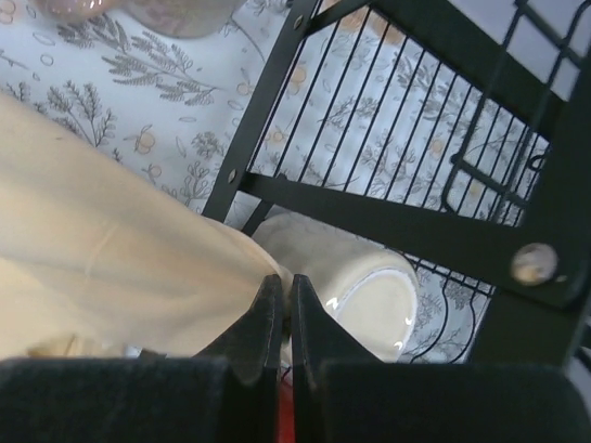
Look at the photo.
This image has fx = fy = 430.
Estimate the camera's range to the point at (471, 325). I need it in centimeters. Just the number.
39.5
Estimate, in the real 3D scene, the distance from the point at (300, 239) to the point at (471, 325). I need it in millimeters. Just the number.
237
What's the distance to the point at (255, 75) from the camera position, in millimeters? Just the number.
295
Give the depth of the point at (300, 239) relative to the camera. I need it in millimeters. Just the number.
245
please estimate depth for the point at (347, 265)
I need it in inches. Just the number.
8.4
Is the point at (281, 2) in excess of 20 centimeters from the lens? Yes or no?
Yes.
